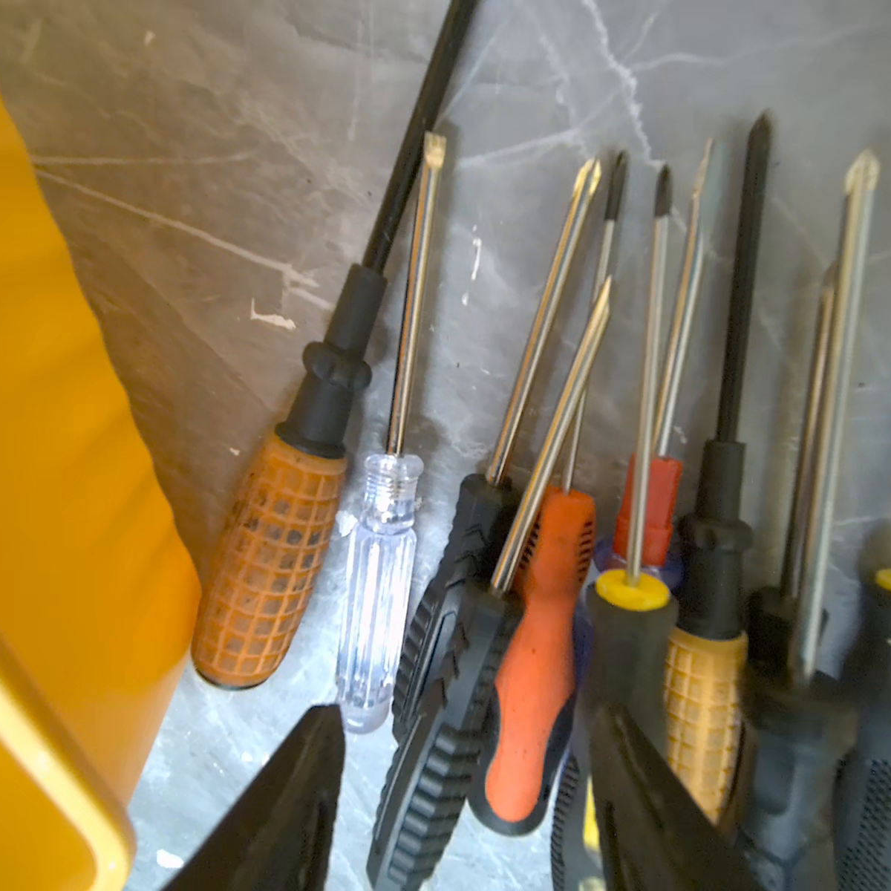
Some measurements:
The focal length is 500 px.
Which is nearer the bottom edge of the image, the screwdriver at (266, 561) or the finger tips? the finger tips
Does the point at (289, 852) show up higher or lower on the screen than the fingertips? lower
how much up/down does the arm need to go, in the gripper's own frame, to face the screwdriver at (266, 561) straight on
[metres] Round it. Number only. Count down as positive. -0.01
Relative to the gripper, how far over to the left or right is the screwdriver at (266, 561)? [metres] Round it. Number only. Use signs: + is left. +0.05
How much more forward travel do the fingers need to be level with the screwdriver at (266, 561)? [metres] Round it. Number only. 0.03
